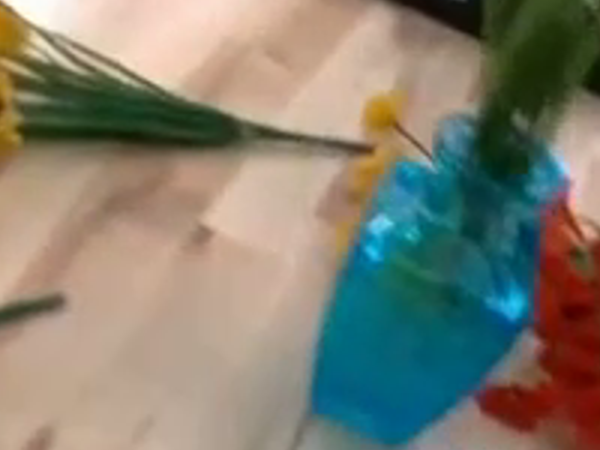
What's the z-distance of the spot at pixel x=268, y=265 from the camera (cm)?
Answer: 45.3
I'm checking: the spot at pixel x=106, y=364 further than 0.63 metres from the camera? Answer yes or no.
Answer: no
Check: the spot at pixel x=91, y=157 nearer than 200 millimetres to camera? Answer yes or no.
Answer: no
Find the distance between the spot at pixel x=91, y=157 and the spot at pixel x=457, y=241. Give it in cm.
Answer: 21.1
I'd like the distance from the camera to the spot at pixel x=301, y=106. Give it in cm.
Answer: 57.2
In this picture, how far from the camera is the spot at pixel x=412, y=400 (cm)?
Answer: 36.8
